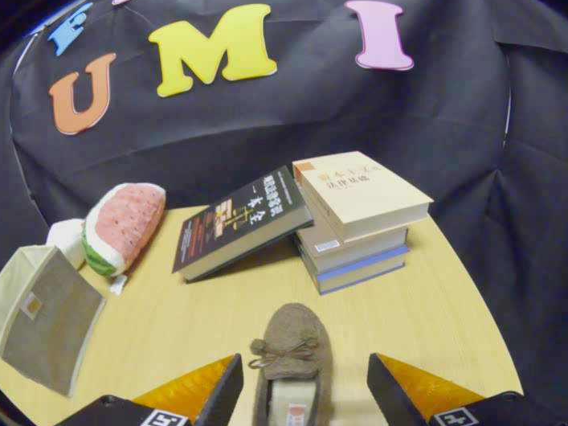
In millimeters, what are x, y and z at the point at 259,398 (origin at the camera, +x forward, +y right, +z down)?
(205, -33, 221)

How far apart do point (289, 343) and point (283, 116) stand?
2.144ft

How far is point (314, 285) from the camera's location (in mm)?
403

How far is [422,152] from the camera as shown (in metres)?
0.714

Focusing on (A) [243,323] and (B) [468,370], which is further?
(A) [243,323]

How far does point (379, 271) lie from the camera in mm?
395

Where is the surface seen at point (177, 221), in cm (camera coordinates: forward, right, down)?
(67.7, -29.5, 1.9)

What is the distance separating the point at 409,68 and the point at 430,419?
83.6 centimetres

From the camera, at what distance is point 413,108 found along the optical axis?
2.116ft

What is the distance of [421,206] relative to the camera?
0.359 metres

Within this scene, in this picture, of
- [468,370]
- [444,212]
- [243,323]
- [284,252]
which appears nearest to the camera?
[468,370]

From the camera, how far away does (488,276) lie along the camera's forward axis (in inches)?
27.78

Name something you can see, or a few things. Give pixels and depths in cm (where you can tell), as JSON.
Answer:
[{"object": "dark book", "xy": [239, 221], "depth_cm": 44.6}, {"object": "storage box", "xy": [39, 317]}, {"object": "plush watermelon slice", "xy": [124, 227], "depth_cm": 48.3}, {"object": "wooden table", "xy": [433, 313], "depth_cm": 30.4}]

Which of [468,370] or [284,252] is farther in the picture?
[284,252]

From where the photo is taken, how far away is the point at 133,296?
1.380 feet

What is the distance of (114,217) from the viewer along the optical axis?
0.482 metres

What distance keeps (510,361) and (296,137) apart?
764mm

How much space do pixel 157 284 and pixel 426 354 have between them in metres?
0.481
